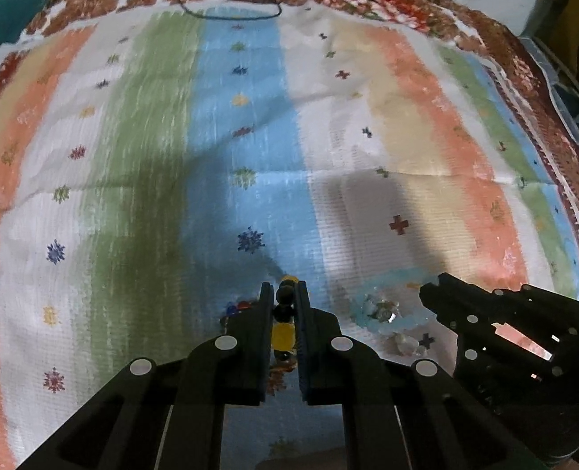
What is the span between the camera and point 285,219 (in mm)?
237

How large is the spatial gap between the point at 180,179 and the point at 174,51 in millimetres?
226

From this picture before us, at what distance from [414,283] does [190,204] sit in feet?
0.707

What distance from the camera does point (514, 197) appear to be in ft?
1.073

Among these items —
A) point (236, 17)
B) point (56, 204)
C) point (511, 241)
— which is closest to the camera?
point (56, 204)

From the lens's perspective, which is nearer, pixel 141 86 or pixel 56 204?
pixel 56 204

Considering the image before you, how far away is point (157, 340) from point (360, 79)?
0.392 metres

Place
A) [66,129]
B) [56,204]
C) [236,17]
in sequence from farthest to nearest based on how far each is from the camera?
1. [236,17]
2. [66,129]
3. [56,204]

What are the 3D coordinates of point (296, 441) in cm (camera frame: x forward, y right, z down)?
(17.2, 0.7, 16.3)

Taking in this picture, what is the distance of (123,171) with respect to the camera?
224mm

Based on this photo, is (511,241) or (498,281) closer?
(498,281)

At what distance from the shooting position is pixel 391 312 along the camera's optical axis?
22.2cm

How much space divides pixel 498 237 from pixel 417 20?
596 mm

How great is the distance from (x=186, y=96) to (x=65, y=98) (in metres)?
0.184

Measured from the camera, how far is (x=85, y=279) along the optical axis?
181 mm

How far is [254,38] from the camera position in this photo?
33.4 centimetres

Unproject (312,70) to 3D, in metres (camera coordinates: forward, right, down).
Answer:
(0.324, 0.033, -0.223)

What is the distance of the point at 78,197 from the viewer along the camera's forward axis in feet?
0.666

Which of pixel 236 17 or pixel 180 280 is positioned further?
pixel 236 17

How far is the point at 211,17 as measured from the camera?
0.346 metres

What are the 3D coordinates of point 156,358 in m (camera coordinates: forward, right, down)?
(0.174, -0.099, 0.094)

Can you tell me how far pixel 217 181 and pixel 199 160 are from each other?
31 mm

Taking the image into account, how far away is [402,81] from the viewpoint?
365 millimetres
